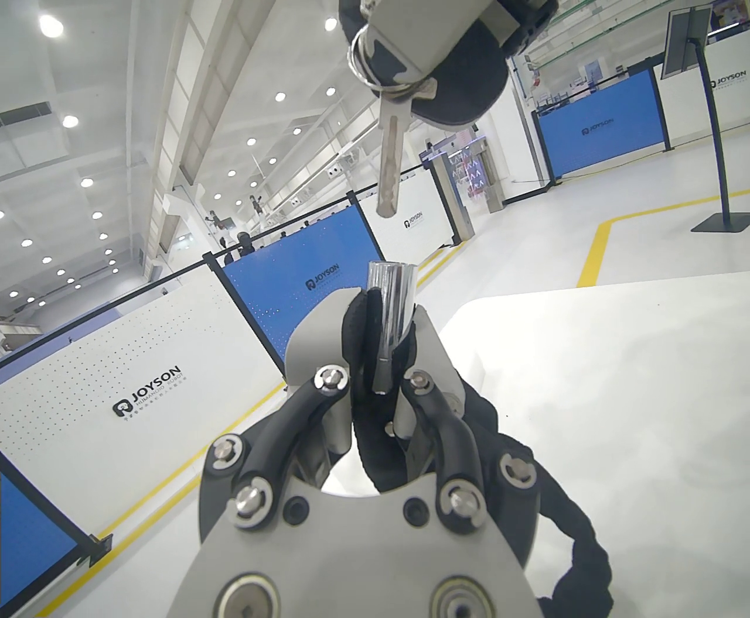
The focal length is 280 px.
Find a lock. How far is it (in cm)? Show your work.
Position in the image: (390, 292)
Edge pixels: (384, 395), (393, 261)
Span in the image = sqrt((393 - 384)^2 + (395 - 261)^2) = 134 px
Physical span: about 5.1 cm
Depth = focal length * physical span / span in the image = 280 * 5.1 / 134 = 10.7 cm
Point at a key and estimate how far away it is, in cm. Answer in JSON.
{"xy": [388, 170], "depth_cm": 9.6}
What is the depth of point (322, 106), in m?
5.028
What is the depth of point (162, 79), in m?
3.530
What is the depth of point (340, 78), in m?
4.650
